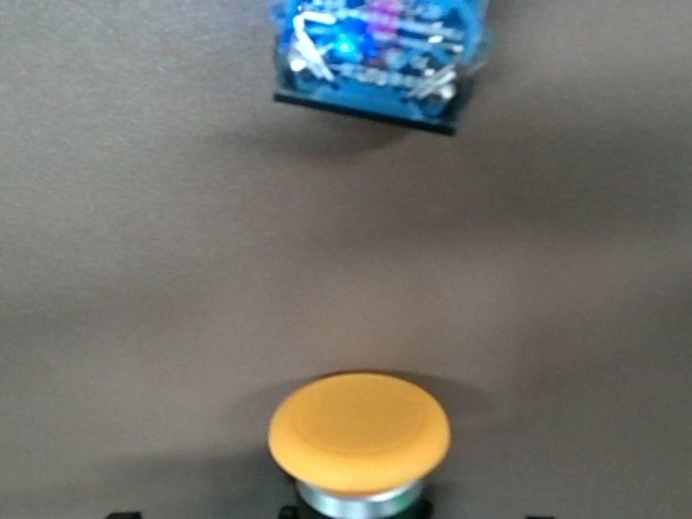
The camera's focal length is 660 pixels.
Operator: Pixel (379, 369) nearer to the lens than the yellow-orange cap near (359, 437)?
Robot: No
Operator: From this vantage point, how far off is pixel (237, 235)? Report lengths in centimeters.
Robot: 14.9 centimeters
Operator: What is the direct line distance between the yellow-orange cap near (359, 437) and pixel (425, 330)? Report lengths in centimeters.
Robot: 3.1 centimeters
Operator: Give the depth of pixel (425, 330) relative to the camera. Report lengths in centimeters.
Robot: 15.3 centimeters
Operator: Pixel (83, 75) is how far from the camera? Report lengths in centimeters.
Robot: 14.2 centimeters
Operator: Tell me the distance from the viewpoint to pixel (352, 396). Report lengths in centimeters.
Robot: 14.6 centimeters
